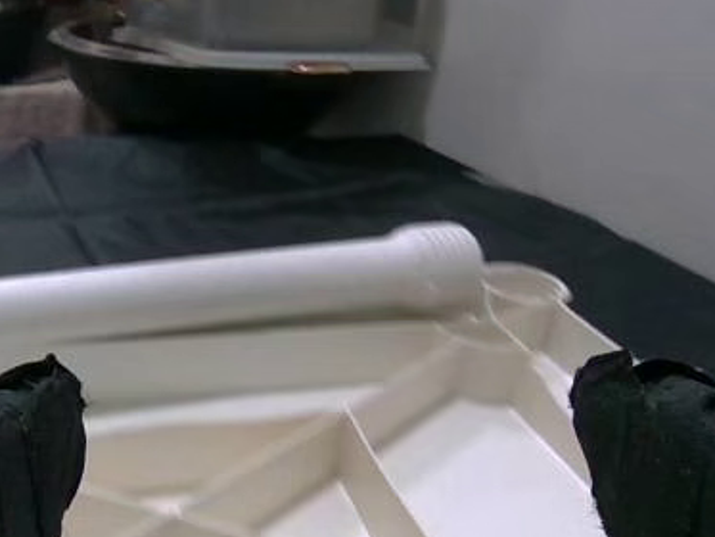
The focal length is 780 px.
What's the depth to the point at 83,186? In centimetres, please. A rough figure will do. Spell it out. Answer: sixty-six centimetres
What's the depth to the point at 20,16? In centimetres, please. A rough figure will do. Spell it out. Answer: one hundred one centimetres
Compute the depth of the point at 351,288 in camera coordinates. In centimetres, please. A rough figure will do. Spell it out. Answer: thirty-seven centimetres
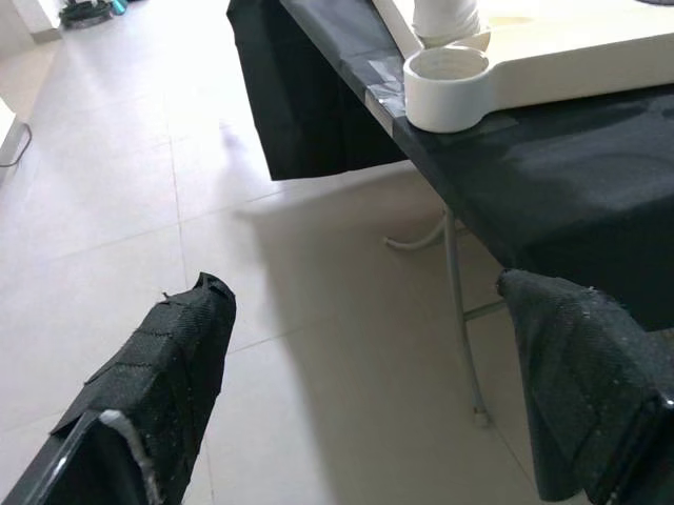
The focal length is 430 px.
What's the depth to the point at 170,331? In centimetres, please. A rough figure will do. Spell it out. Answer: seven centimetres
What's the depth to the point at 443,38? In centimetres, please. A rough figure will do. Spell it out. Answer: thirty-four centimetres
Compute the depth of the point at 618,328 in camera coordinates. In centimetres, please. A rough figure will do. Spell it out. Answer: seven centimetres
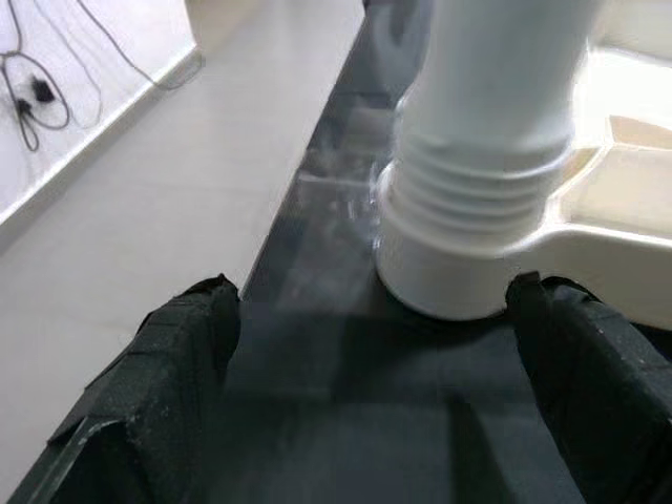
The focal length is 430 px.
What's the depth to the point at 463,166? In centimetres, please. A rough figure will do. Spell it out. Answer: eleven centimetres
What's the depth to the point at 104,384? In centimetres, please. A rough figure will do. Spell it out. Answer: six centimetres
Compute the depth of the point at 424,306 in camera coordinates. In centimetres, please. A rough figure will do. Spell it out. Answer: fifteen centimetres
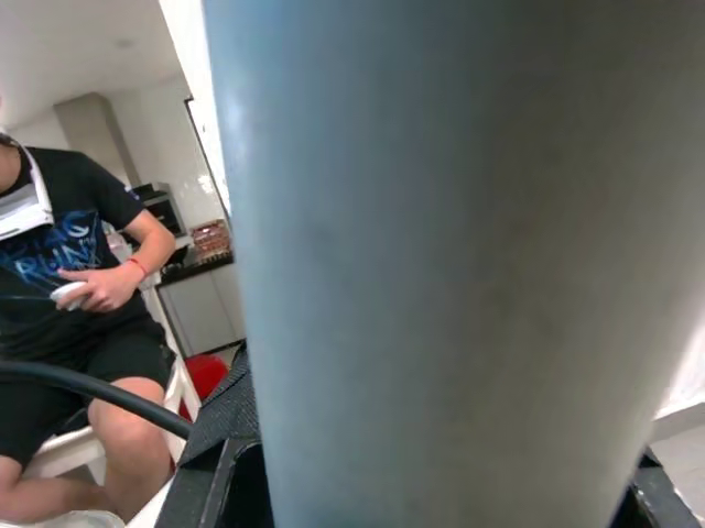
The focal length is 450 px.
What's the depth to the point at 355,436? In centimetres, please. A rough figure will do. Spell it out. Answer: six centimetres
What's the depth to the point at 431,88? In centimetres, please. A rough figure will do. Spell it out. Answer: four centimetres
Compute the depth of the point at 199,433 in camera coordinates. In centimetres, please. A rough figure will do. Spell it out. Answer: seven centimetres
